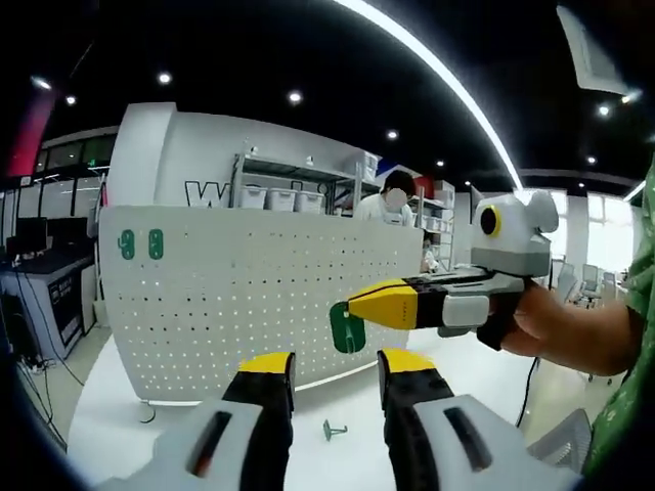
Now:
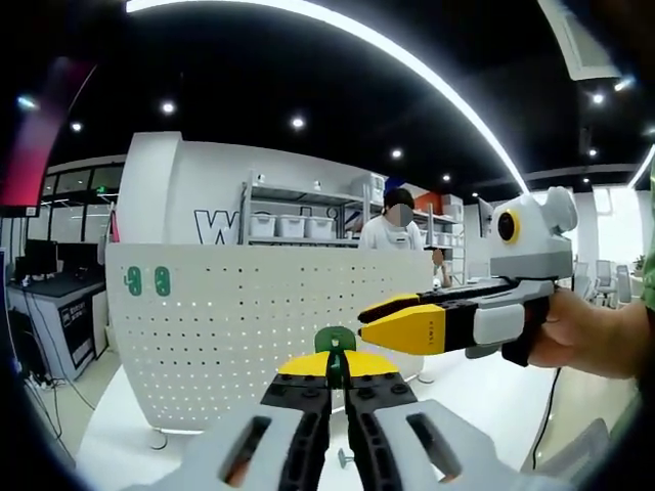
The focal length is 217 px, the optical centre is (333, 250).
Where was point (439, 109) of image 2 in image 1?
[439, 96]
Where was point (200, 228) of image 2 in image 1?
[189, 199]
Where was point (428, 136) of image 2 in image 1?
[425, 121]
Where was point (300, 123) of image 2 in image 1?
[297, 97]
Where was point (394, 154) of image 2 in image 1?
[390, 136]
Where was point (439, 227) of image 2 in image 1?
[429, 211]
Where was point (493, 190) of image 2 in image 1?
[487, 181]
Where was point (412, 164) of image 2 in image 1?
[407, 146]
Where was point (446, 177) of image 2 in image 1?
[440, 163]
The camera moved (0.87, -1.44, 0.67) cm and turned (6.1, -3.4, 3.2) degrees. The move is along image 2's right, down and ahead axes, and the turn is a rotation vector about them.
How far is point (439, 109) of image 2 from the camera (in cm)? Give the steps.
In image 1: (439, 96)
Lens distortion: too large to triangulate
Estimated depth ≈ 224.0 cm
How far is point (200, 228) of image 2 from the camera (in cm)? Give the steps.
In image 1: (189, 199)
Lens distortion: too large to triangulate
Estimated depth ≈ 229.1 cm
